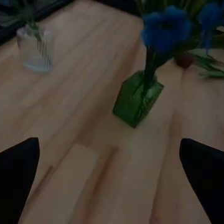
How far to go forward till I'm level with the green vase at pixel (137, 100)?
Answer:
20.9 centimeters.
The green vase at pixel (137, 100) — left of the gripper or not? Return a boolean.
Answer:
False
